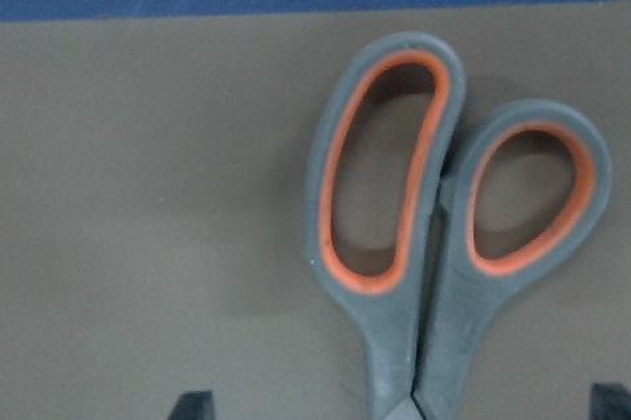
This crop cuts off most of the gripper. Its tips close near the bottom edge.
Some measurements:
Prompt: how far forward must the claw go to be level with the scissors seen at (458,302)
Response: 0.008 metres

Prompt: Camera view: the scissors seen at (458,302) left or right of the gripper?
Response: Right

